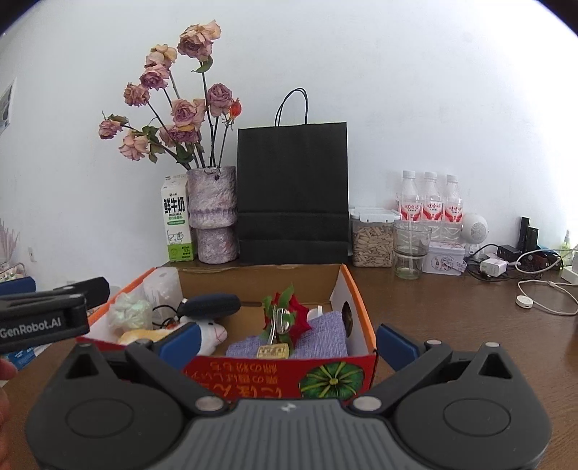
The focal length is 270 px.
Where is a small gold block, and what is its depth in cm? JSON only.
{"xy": [273, 351], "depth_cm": 25.9}
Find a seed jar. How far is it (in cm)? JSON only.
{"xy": [372, 239], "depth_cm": 58.8}
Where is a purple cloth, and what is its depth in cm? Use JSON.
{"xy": [311, 334], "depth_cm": 28.5}
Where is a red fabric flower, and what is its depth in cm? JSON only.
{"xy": [298, 313], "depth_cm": 27.7}
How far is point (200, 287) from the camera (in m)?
0.45
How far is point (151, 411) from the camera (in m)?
0.05
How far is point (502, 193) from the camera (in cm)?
58.2
